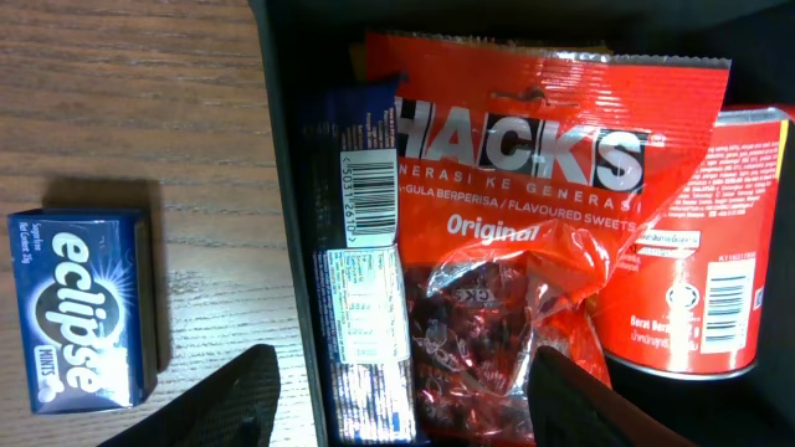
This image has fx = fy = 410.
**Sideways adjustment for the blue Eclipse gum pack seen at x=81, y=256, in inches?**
4.5 inches left

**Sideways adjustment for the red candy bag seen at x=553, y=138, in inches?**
2.0 inches right

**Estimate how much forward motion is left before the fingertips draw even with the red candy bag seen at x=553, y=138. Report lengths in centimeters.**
6.0 centimeters

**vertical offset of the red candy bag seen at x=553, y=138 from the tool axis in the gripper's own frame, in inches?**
1.6 inches up

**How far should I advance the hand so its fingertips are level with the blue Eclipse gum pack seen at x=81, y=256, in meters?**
0.053 meters

